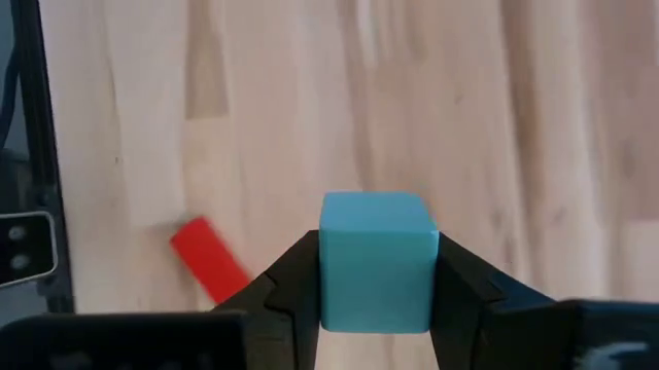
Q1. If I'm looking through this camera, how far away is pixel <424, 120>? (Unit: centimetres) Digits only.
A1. 21.2

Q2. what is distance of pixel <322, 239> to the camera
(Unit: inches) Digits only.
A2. 3.2

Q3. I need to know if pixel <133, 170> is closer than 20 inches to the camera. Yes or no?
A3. yes

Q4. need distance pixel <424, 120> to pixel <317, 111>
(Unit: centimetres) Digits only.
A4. 6.9

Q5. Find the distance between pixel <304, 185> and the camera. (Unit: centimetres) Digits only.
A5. 22.1

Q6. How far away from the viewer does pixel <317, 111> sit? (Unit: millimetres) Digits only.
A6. 219

